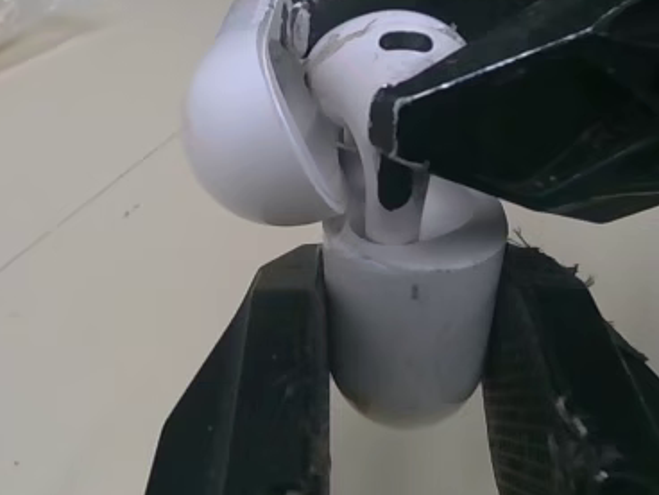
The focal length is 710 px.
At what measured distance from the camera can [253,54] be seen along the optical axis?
73 mm

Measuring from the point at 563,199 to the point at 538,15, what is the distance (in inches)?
0.74

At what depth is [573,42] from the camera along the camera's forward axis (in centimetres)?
5.9

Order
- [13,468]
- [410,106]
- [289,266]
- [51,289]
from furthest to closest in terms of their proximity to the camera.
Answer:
[51,289] → [13,468] → [289,266] → [410,106]

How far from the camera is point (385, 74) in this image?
0.236 ft

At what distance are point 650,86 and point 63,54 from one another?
0.462 metres

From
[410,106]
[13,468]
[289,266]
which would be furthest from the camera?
[13,468]

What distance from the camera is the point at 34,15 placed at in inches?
17.86

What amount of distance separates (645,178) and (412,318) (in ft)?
0.090

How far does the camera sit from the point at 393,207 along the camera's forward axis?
0.231ft

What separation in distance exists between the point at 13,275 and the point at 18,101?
0.168m

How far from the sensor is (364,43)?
0.075 m

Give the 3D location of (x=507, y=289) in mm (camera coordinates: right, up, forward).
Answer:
(19, -5, 77)

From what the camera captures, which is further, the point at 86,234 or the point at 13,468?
the point at 86,234

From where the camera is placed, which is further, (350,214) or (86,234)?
(86,234)

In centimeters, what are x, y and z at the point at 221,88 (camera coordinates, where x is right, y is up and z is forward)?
(-1.1, 1.7, 7.3)

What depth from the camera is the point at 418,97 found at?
59mm

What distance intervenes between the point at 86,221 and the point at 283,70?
257mm

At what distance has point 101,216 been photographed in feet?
1.035

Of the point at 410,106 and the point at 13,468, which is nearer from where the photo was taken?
the point at 410,106

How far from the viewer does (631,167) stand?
68 millimetres

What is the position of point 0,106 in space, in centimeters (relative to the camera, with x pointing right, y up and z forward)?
(-19.0, 8.1, 40.5)

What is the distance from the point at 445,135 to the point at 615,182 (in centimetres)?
2.0
